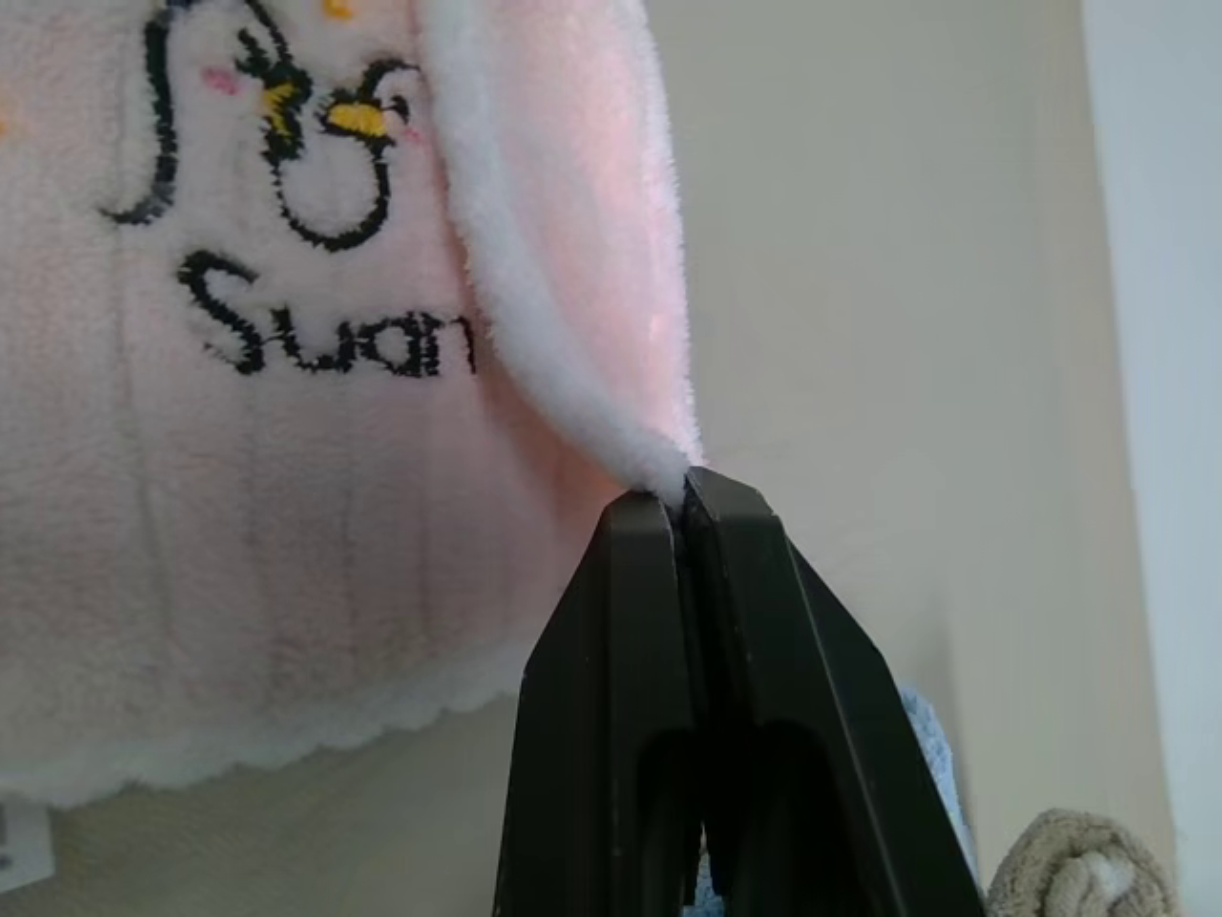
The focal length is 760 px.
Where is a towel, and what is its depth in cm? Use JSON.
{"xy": [1075, 864], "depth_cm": 18.5}
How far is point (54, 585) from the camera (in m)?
0.08
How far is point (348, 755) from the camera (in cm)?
9.5
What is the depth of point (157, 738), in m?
0.08
